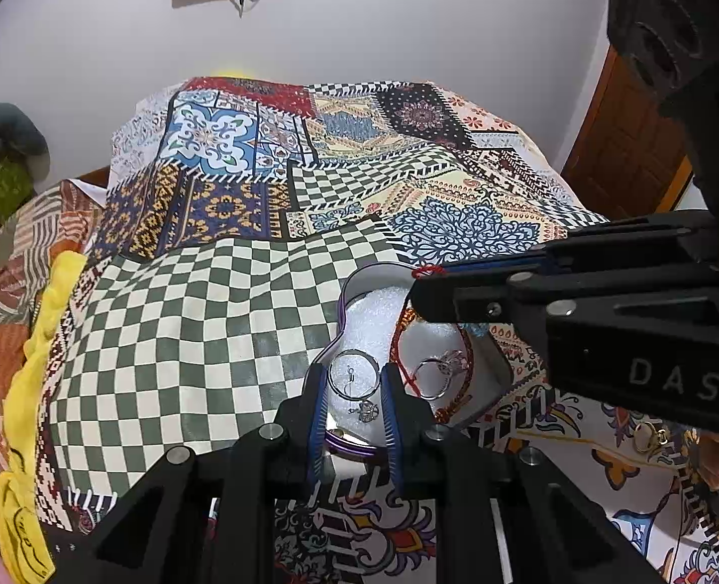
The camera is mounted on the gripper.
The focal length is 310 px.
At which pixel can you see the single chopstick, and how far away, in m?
Not in the image
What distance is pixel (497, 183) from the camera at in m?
0.34
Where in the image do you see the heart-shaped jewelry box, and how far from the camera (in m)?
(379, 318), 0.16 m
